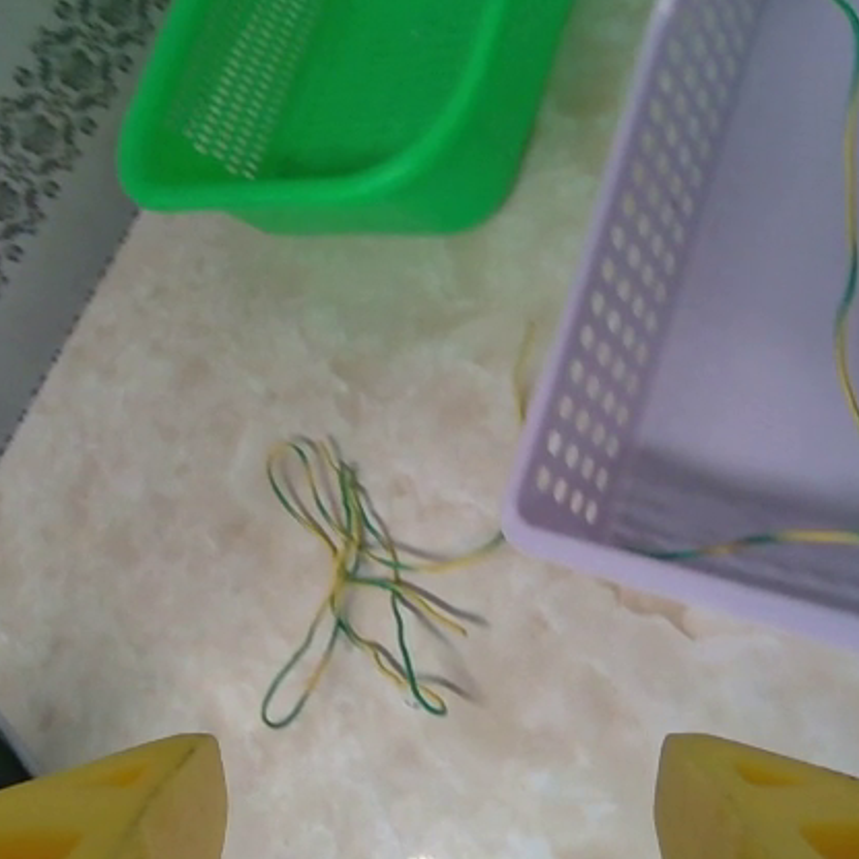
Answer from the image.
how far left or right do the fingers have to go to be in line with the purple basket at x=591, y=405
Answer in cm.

6.3 cm right

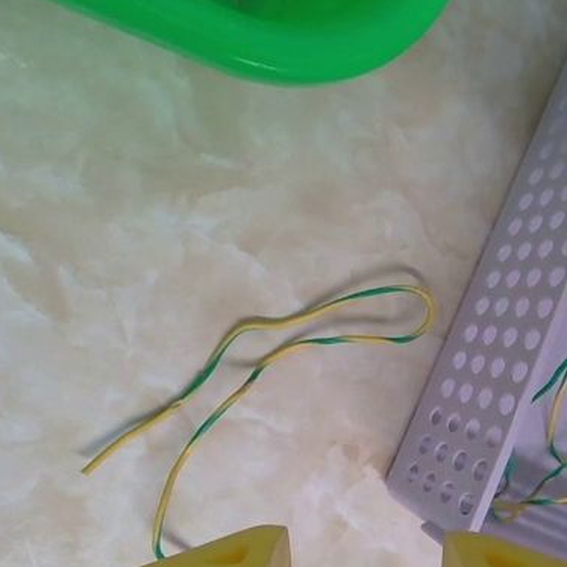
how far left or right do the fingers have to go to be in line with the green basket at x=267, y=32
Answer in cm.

2.8 cm left

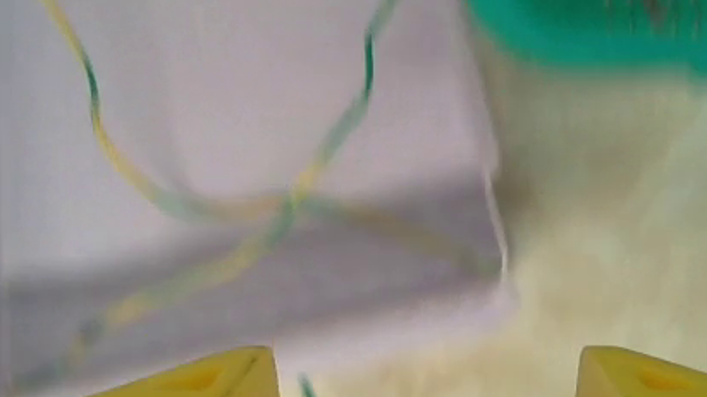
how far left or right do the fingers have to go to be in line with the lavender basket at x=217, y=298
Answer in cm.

9.0 cm left

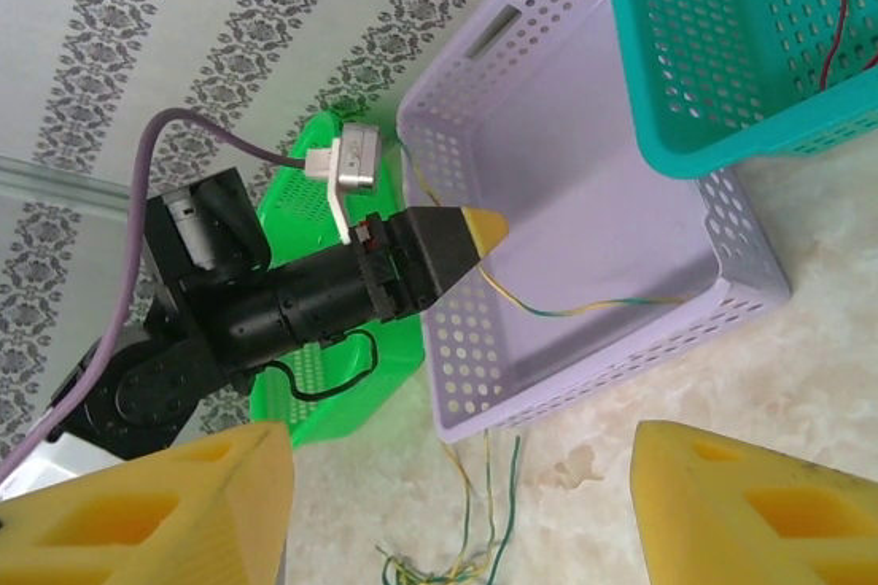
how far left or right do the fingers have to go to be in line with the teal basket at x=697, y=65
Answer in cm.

14.2 cm right

